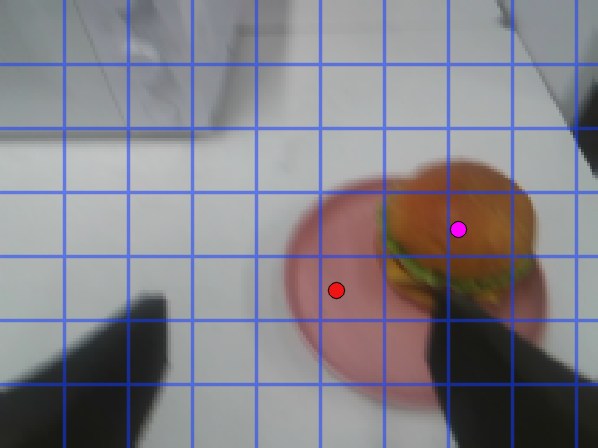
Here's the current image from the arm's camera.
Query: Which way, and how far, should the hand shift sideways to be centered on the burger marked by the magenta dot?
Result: 11.4 centimetres right.
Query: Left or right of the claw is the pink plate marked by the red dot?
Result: Right.
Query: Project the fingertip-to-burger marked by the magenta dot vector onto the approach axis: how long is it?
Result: 19.2 centimetres.
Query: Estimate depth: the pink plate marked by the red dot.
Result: 39.5 centimetres.
